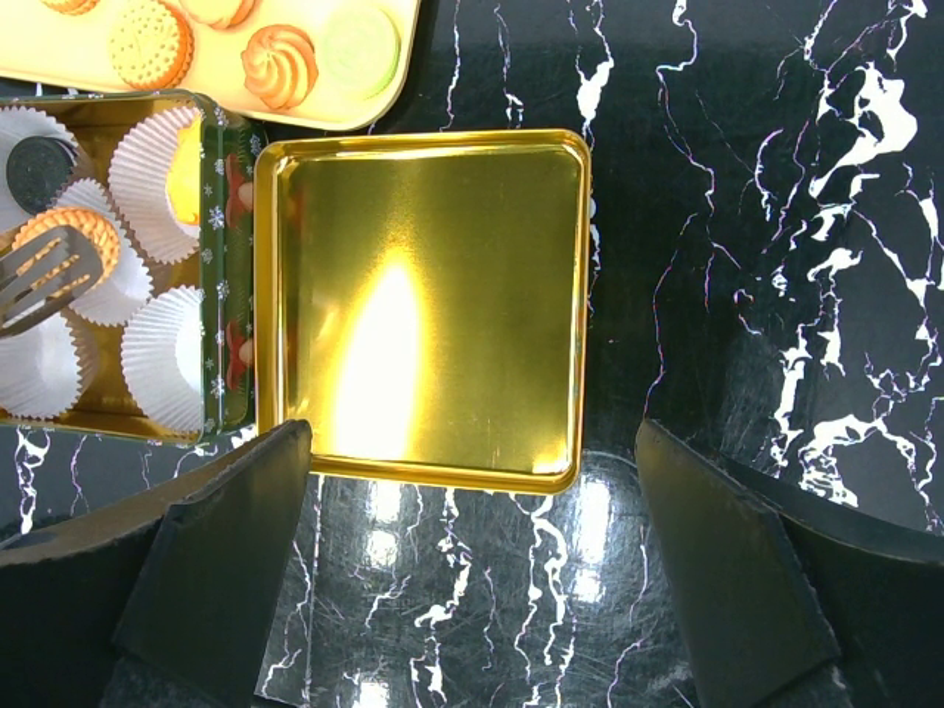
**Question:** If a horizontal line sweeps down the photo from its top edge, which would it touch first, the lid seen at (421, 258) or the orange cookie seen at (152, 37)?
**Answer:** The orange cookie

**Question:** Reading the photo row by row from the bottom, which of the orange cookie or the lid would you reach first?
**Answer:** The lid

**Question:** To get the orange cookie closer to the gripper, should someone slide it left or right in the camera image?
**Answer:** Right

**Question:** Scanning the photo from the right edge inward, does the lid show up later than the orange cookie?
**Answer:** No

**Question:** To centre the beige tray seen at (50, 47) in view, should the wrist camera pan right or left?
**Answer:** Left

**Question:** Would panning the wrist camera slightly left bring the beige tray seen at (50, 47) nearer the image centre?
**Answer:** Yes

